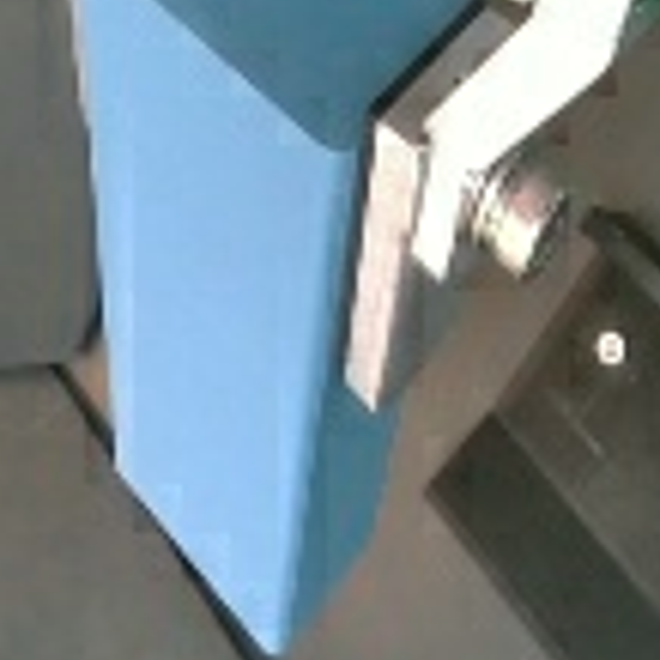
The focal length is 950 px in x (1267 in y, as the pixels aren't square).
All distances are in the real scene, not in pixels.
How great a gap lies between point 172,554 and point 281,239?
358mm

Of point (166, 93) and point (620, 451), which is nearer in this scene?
point (166, 93)

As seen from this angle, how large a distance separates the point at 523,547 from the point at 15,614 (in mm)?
240

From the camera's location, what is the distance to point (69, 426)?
48.1 centimetres

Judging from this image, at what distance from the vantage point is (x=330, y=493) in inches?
6.30

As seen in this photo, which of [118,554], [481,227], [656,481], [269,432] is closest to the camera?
[481,227]

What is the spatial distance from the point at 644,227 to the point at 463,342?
0.077 meters

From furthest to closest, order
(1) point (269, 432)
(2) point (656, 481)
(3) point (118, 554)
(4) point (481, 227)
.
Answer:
(3) point (118, 554), (2) point (656, 481), (1) point (269, 432), (4) point (481, 227)

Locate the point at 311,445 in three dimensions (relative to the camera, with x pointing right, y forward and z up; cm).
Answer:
(-0.3, 14.5, -1.3)

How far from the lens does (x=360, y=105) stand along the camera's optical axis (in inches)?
4.55

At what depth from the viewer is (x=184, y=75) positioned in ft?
0.402

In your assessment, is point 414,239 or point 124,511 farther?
point 124,511

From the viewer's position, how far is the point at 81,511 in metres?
0.464

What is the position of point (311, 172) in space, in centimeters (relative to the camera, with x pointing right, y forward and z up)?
(-0.2, 11.5, 1.4)

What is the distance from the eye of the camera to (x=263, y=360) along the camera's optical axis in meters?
0.141

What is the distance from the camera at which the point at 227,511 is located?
17.0 cm

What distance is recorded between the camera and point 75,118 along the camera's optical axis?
43.5 cm

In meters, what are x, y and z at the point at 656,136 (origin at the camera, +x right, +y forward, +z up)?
(0.120, 0.370, 0.054)

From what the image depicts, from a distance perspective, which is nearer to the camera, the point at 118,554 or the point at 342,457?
the point at 342,457

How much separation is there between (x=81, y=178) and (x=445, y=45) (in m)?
0.353

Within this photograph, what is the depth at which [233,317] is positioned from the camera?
0.142 meters

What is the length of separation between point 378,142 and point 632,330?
0.281 meters

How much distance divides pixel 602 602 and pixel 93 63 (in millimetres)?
289
